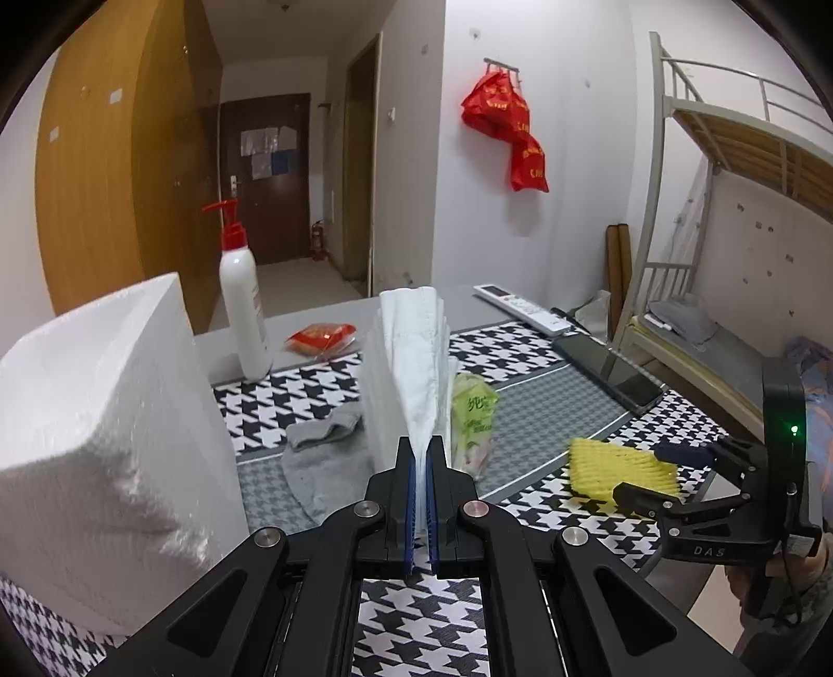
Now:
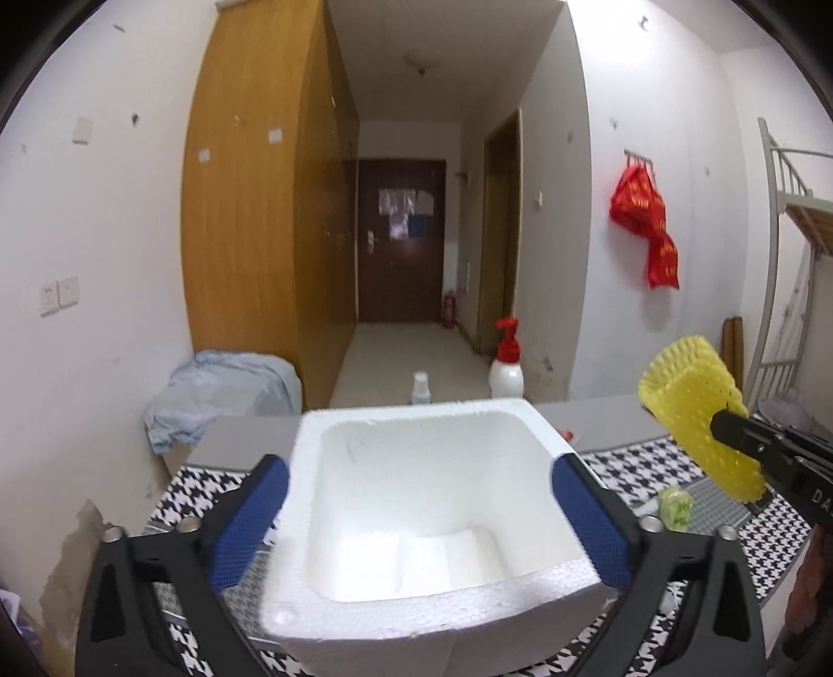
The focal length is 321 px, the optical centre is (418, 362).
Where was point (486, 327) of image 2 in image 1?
[352, 253]
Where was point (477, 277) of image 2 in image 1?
[340, 204]
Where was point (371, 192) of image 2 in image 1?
[233, 136]
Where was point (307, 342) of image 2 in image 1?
hidden
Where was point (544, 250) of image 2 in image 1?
[397, 164]
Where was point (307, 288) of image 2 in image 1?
[155, 242]
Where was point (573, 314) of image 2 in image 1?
[426, 223]
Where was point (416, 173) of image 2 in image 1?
[278, 110]
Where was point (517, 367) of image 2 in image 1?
[242, 253]
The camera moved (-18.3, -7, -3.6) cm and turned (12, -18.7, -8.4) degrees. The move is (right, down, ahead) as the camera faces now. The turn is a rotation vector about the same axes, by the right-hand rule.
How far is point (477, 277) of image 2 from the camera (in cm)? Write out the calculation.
Same point in image 1: (340, 204)
Lens distortion: too large to triangulate
Estimated depth ≈ 292.0 cm
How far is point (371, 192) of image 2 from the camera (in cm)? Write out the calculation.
Same point in image 1: (233, 136)
Lens distortion: too large to triangulate
Estimated depth ≈ 337.0 cm
